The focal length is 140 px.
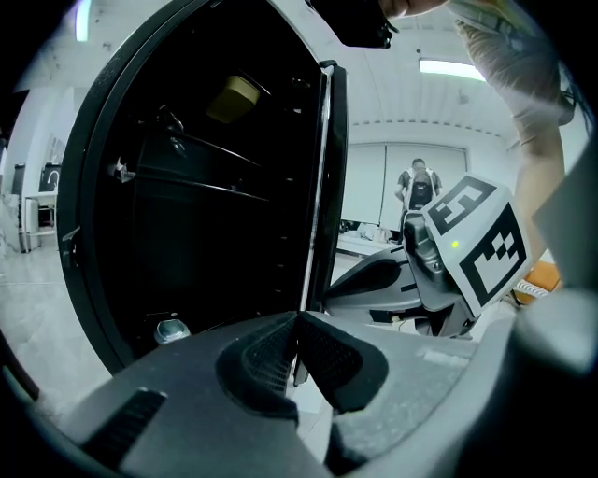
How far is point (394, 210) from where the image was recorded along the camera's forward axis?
8.546 feet

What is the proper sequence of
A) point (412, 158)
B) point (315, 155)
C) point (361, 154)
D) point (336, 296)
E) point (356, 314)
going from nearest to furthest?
point (356, 314) < point (336, 296) < point (315, 155) < point (412, 158) < point (361, 154)

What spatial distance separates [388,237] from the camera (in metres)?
2.564

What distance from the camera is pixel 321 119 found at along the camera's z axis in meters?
0.283

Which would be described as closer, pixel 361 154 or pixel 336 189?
pixel 336 189

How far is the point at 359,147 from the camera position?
9.341 feet

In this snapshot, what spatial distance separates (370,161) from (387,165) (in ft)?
1.299

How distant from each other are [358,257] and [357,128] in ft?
9.675

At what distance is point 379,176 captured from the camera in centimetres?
270.8

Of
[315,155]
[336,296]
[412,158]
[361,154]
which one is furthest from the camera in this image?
[361,154]

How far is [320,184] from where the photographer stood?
31.2 centimetres

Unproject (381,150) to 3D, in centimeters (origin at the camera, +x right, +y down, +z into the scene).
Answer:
(185.8, -202.3, 258.6)

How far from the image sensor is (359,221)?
3049mm

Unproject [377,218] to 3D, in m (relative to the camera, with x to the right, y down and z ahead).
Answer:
(1.714, -0.471, 2.808)

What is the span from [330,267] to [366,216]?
3051 mm

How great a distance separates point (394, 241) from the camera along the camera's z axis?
100.06 inches

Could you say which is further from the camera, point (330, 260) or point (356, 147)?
point (356, 147)

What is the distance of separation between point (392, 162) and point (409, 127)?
874 mm

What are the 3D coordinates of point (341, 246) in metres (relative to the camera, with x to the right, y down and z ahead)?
(0.951, 0.122, 3.069)

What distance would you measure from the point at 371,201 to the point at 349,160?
1.145 m

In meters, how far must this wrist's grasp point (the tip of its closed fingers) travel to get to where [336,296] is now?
0.057

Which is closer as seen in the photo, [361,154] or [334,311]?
[334,311]

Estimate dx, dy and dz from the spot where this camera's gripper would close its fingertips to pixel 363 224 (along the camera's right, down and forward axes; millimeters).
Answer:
(1435, -416, 2893)

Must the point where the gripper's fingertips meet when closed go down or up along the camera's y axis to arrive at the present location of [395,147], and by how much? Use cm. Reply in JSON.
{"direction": "up", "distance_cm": 211.5}

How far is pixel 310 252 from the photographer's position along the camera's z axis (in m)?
0.335

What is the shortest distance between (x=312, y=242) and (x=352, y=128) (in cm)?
369.8
